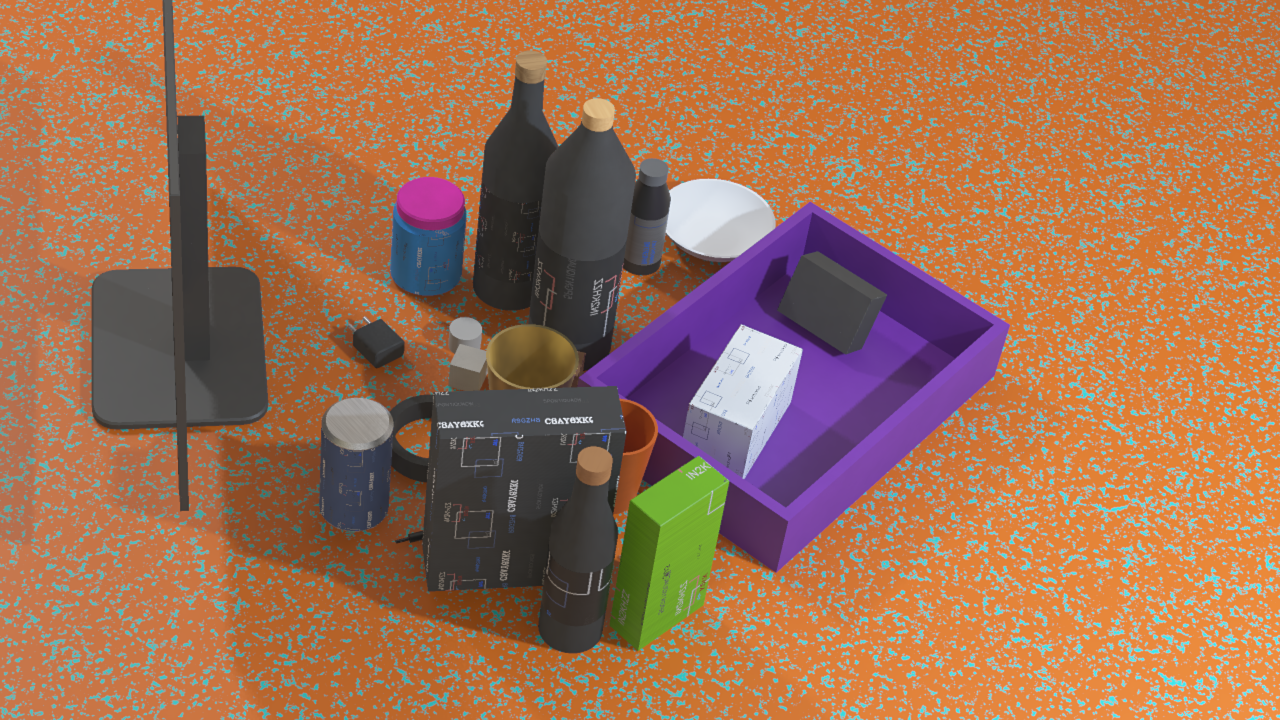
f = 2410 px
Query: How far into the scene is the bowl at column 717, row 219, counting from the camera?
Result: That's 2.65 meters.
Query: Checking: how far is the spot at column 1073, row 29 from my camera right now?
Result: That's 2.98 meters.
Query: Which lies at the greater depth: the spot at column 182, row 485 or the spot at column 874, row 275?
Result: It's the spot at column 874, row 275.
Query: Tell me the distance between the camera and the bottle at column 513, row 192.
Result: 2.40 meters from the camera.
